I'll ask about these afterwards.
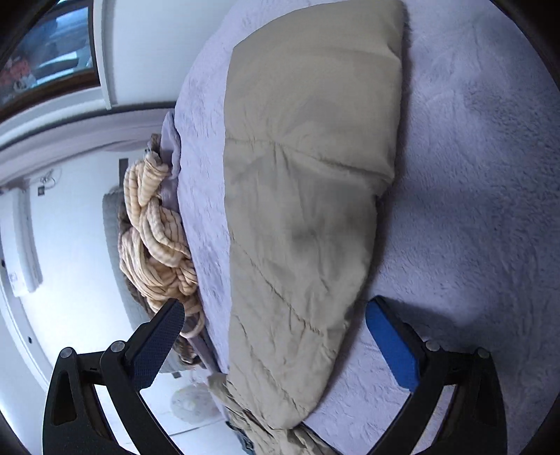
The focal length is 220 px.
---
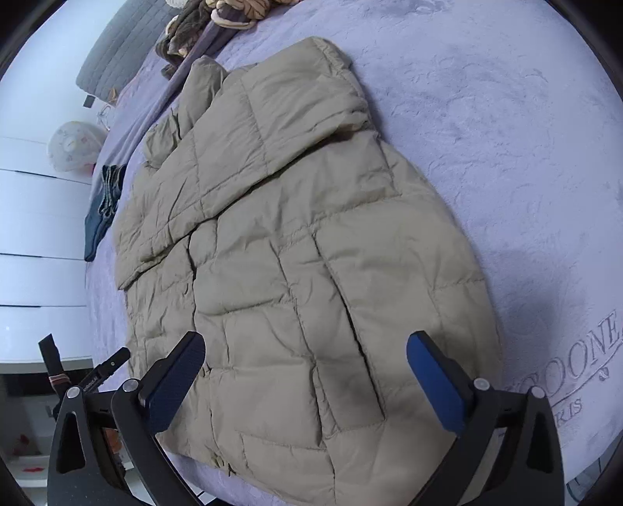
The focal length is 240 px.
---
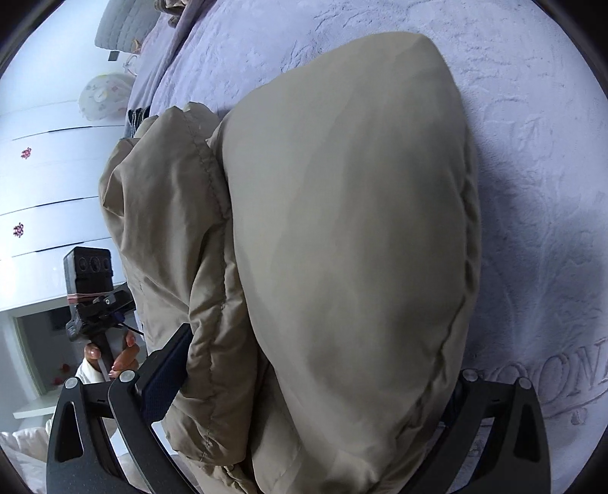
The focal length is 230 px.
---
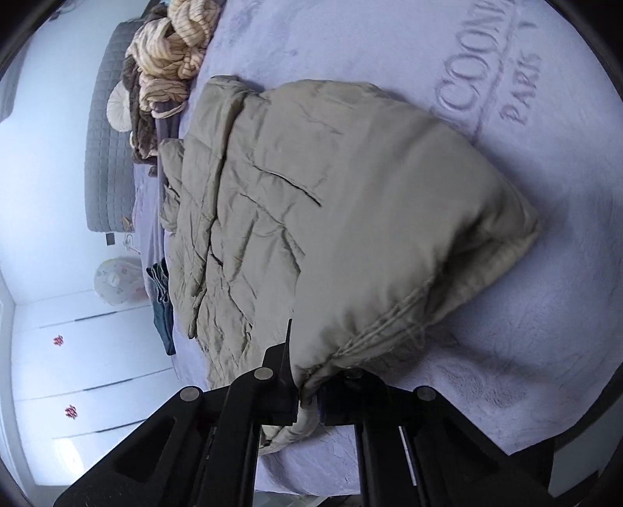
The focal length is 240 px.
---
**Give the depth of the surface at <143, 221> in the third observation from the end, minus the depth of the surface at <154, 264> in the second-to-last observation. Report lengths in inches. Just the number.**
10

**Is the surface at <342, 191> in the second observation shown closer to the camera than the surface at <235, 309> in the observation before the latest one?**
no

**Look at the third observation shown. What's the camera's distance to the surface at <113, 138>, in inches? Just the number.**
57

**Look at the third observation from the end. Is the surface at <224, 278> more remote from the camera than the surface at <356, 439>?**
yes

